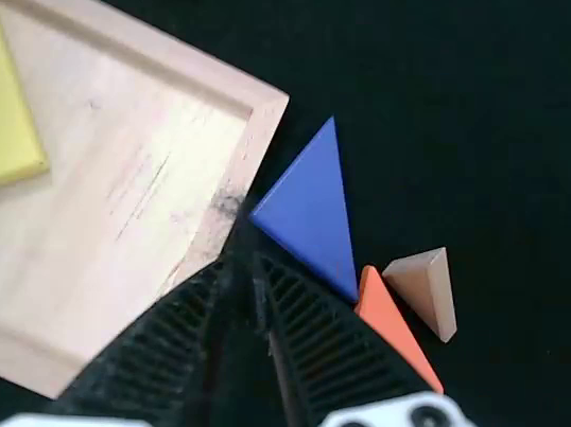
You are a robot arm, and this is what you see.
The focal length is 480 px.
[request] Is pixel 563,149 more than 0.1 meters from where the picture was taken? Reply YES or NO.
[reply] YES
[request] Is pixel 525,106 more than 0.3 meters from where the picture was taken? Reply YES or NO.
[reply] NO
[request] Is pixel 287,111 more than 0.3 meters from where the picture was taken? Reply YES or NO.
[reply] NO
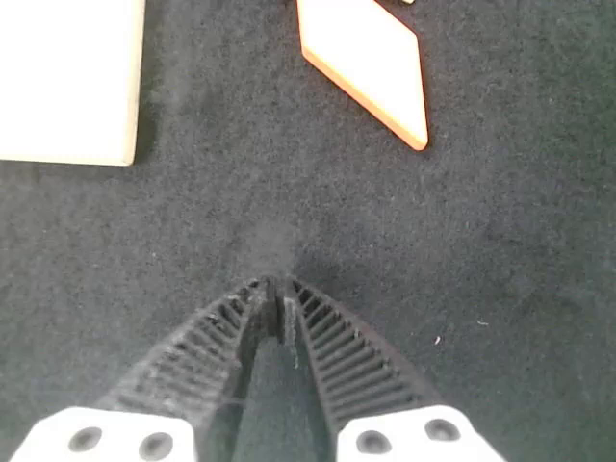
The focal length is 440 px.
[request] Is pixel 446,272 more than 0.092 meters from where the picture was taken? Reply YES or NO.
[reply] YES
[request] Is pixel 67,181 more than 0.29 meters from where the picture was taken? Reply YES or NO.
[reply] NO
[request] Is pixel 610,336 more than 0.2 meters from where the picture was taken? Reply YES or NO.
[reply] NO
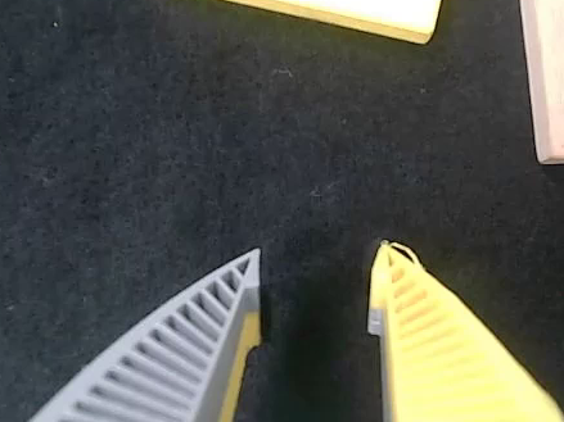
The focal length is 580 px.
[request] Is pixel 59,125 more than 0.09 meters from where the picture was taken? Reply YES or NO.
[reply] YES
[request] Is pixel 283,155 more than 0.26 meters from where the picture was taken? Reply YES or NO.
[reply] NO
[request] Is pixel 220,87 more than 0.1 meters from where the picture was taken? Reply YES or NO.
[reply] YES
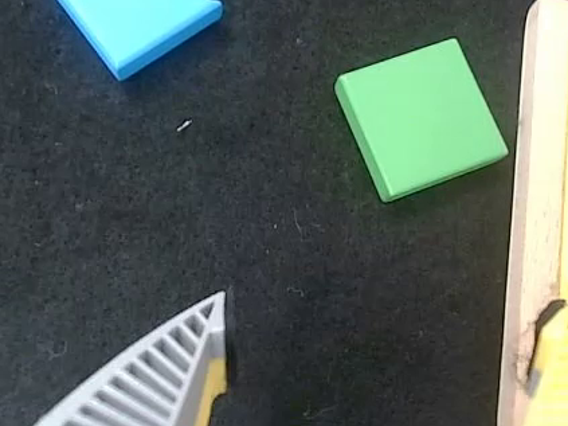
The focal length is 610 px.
[request] Is pixel 368,153 more than 0.1 meters from where the picture was taken? Reply YES or NO.
[reply] YES
[request] Is pixel 422,391 more than 0.4 meters from where the picture was taken? Reply YES or NO.
[reply] NO
[request] Is pixel 177,277 more than 0.26 meters from where the picture was taken? Reply YES or NO.
[reply] NO
